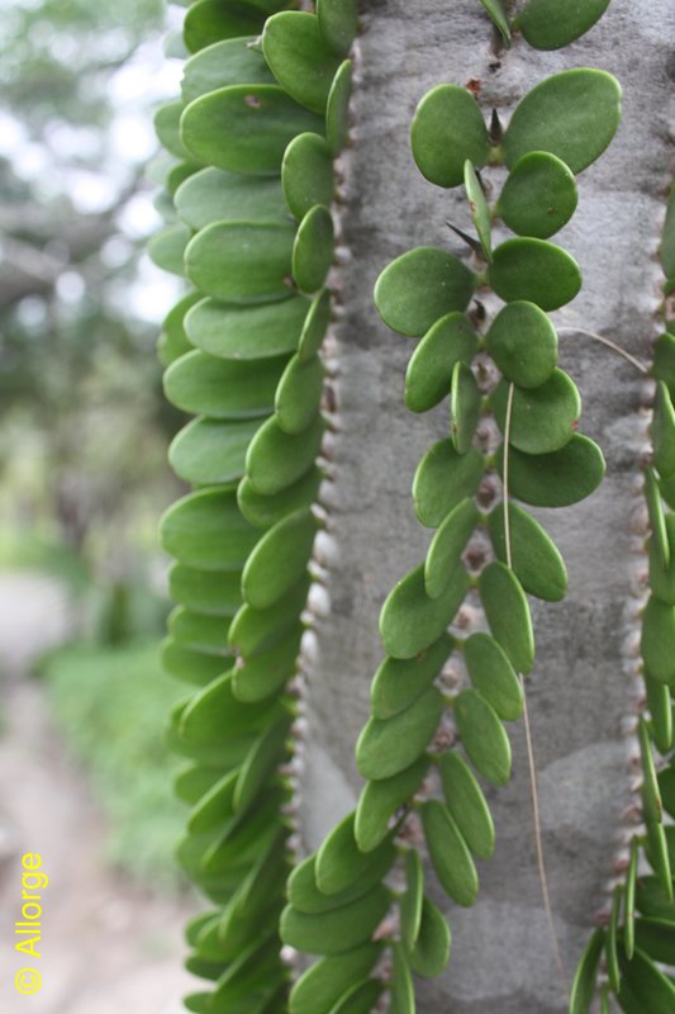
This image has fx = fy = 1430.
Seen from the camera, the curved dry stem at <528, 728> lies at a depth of 24.8 centimetres.
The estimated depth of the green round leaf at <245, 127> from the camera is 25.3 centimetres.
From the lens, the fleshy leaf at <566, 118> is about 22.0 centimetres away.
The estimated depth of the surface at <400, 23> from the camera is 24.2 centimetres.
